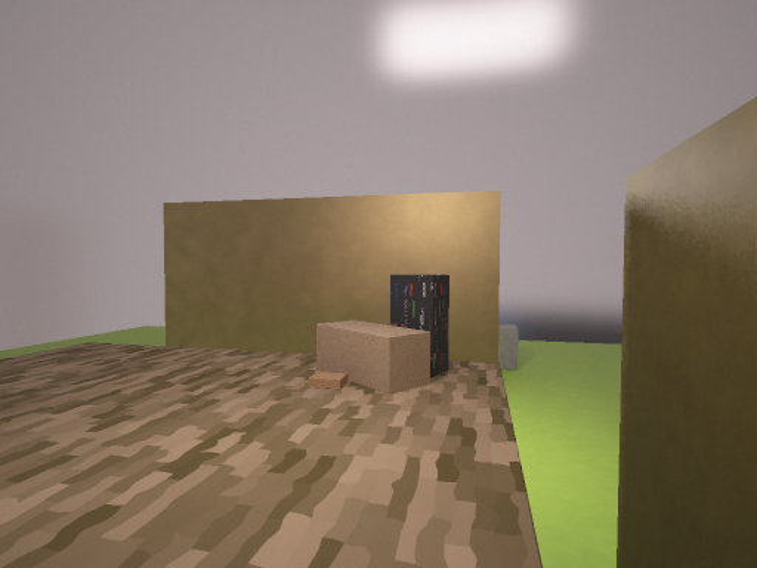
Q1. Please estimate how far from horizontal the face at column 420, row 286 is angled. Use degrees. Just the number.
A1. 90

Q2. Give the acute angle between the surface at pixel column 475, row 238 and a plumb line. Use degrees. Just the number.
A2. 0

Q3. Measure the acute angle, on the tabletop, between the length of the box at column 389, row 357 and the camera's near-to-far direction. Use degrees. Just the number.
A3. 40

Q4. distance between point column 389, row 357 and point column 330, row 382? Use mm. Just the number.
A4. 121

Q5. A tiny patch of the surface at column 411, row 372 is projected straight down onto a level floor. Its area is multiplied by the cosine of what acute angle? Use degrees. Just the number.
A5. 90

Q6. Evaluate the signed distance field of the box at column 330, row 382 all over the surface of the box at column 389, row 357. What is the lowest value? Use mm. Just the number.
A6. 10

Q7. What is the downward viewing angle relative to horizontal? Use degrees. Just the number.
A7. 2

